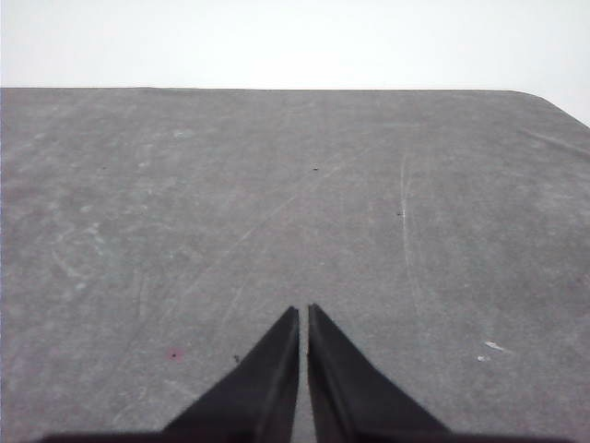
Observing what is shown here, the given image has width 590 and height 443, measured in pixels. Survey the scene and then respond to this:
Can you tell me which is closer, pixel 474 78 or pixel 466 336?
pixel 466 336

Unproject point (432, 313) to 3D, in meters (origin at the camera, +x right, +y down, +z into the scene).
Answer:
(0.087, 0.062, 0.280)

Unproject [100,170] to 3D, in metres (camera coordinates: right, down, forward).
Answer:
(-0.214, -0.053, 0.444)

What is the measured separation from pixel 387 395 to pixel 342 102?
60.7cm

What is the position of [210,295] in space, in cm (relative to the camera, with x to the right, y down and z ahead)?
(-6.4, 5.2, 29.0)

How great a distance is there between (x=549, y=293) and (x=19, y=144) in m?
0.566

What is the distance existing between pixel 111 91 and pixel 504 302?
639 mm

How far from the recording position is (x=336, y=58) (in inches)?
25.77

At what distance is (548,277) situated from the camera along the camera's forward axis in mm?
313

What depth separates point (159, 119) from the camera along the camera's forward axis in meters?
0.572

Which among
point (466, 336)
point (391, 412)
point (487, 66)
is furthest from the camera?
point (487, 66)

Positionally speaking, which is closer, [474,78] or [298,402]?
[298,402]

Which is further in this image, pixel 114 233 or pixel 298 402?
pixel 114 233

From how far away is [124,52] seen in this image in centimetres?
64.6

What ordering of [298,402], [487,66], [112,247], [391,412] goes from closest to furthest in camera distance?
[391,412] < [298,402] < [112,247] < [487,66]

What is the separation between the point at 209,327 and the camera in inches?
10.52

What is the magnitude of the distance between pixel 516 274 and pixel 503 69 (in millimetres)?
476

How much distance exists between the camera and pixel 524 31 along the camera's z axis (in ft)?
2.078

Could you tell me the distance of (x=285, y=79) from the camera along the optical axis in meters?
0.671

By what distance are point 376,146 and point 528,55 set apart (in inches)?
13.49

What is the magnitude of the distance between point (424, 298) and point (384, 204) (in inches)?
4.92

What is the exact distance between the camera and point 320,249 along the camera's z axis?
33.6 centimetres

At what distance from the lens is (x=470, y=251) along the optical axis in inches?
13.29
